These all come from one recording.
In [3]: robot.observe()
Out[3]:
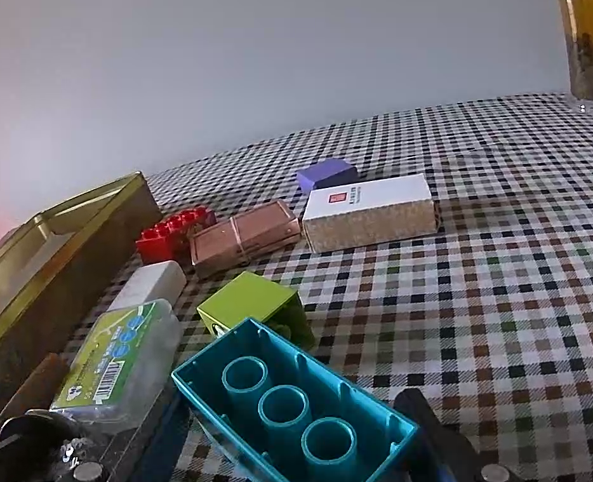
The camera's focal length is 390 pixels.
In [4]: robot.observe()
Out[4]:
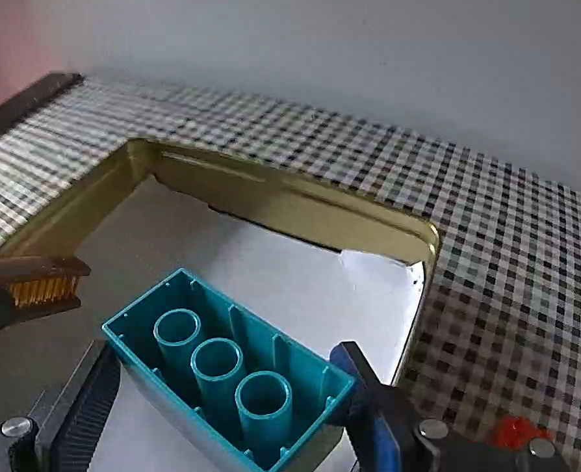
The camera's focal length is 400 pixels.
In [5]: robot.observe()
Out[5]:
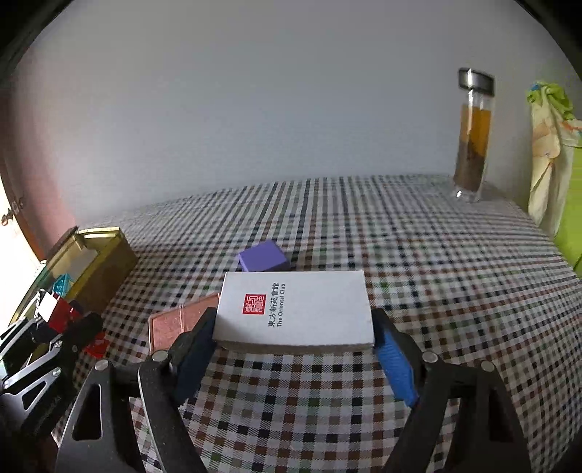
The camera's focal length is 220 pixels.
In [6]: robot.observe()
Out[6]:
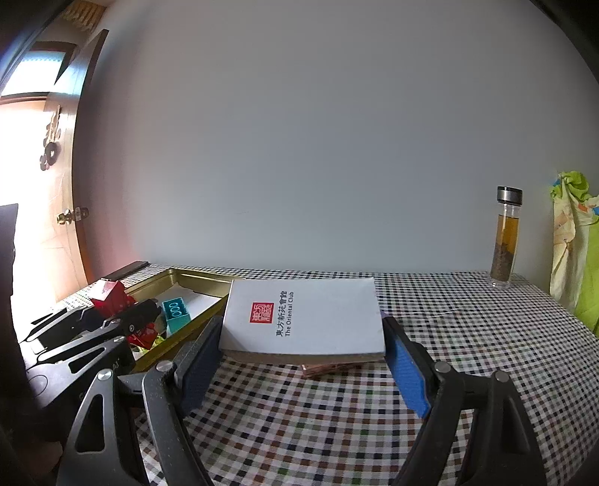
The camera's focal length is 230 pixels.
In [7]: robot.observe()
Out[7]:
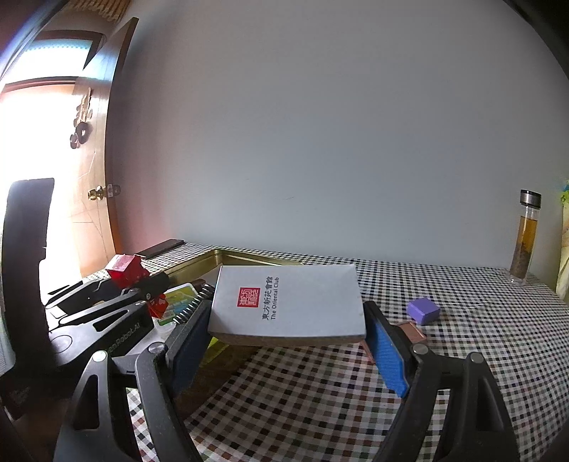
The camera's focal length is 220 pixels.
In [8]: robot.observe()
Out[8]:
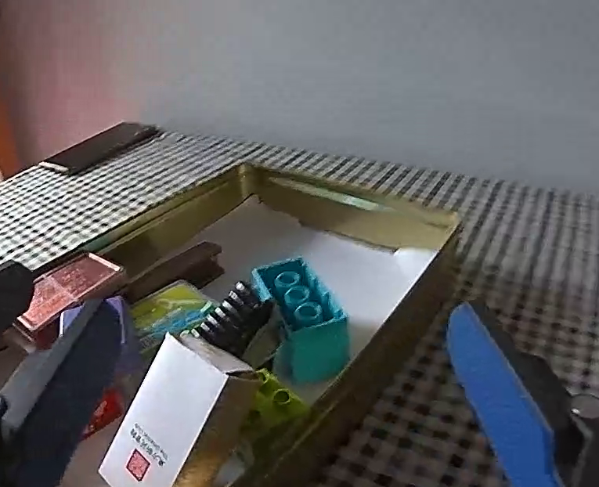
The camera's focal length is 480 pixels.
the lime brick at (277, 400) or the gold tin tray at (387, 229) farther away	The gold tin tray.
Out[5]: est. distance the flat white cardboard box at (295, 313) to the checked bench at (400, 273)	12.9 centimeters.
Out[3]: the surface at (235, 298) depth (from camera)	16.6 centimeters.
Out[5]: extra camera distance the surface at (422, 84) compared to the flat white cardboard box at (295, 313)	14.7 centimeters.
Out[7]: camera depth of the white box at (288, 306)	10.0 centimeters.
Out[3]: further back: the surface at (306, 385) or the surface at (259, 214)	The surface at (259, 214).
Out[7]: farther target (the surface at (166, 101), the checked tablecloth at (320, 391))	The surface at (166, 101).
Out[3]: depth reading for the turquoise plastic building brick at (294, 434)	8.6 centimeters.
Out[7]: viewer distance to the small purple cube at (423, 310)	24.3 centimeters.
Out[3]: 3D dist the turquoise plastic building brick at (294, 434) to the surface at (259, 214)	19.2 centimeters.
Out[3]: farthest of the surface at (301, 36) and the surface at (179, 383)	The surface at (301, 36).
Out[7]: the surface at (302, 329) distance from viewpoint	9.2 centimeters.
